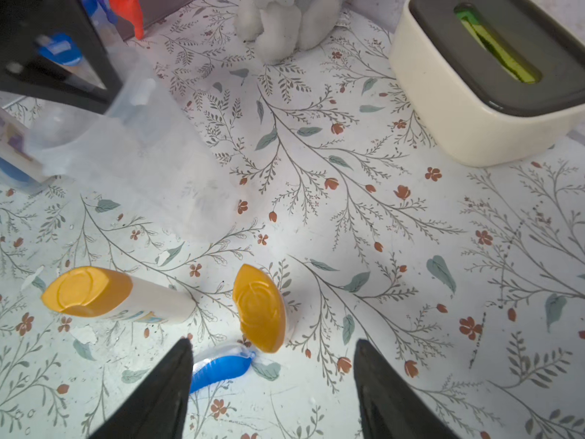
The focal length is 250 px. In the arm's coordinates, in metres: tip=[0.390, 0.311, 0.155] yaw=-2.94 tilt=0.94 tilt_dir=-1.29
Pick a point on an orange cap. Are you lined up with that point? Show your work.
Orange cap: pixel (260, 308)
Spot straight below the gripper: (291, 352)
Error right in the picture ~ -0.009 m
Error up in the picture ~ 0.018 m
Picture right, in the arm's axes = (cos(yaw), sin(yaw)) = (cos(-2.94), sin(-2.94)) = (-0.980, -0.200)
Picture up, in the arm's axes = (-sin(yaw), cos(yaw)) = (0.200, -0.980)
Move = error right * picture right + error up * picture up = -0.009 * (-0.980, -0.200) + 0.018 * (0.200, -0.980) = (0.012, -0.016) m
New position = tip + move = (0.390, 0.311) + (0.012, -0.016) = (0.402, 0.295) m
Length of the move = sqrt(0.012**2 + (-0.016)**2) = 0.02000 m
Lined up (within 0.02 m)? 0.02000 >= 0.02, so no
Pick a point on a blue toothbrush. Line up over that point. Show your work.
Blue toothbrush: pixel (221, 367)
Spot straight below the gripper: (291, 352)
Error right in the picture ~ -0.057 m
Error up in the picture ~ -0.011 m
Picture right, in the arm's axes = (cos(yaw), sin(yaw)) = (cos(-2.94), sin(-2.94)) = (-0.980, -0.200)
Picture up, in the arm's axes = (-sin(yaw), cos(yaw)) = (0.200, -0.980)
Move = error right * picture right + error up * picture up = -0.057 * (-0.980, -0.200) + (-0.011) * (0.200, -0.980) = (0.054, 0.022) m
New position = tip + move = (0.390, 0.311) + (0.054, 0.022) = (0.444, 0.333) m
Length of the move = sqrt(0.054**2 + 0.022**2) = 0.058 m
Lined up before moving (within 0.02 m)? 0.058 >= 0.02, so no
